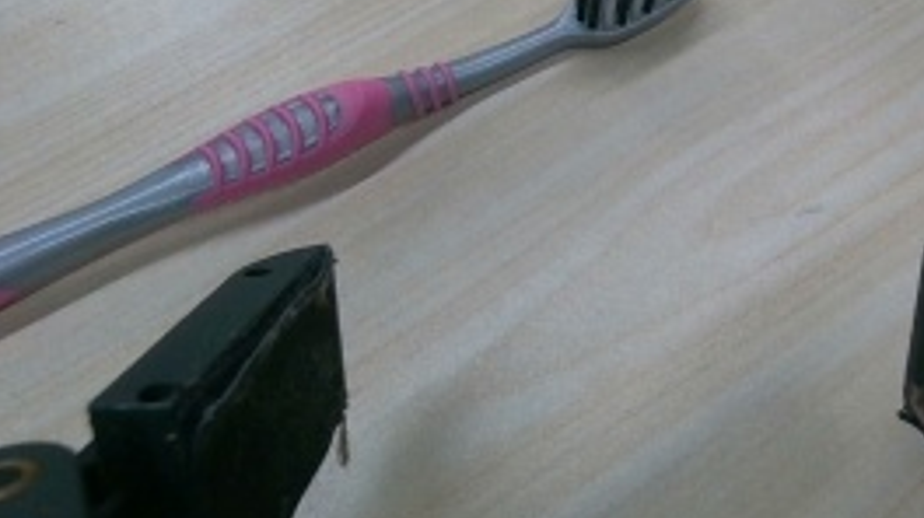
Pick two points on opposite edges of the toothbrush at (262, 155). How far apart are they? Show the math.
True size ≈ 1.3 cm
Edges: (246, 119), (276, 186)
Size in pixels = √((276 − 246)² + (186 − 119)²) = 73 px
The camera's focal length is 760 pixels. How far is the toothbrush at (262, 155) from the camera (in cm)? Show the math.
Depth = focal length × true size / size in pixels = 760 × 1.3 / 73 = 13.5 cm
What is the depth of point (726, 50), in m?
0.15
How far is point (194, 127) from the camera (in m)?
0.15
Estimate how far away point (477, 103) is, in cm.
14.6
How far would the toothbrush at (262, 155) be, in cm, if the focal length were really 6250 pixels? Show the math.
Depth = focal length × true size / size in pixels = 6250 × 1.3 / 73 = 111.3 cm
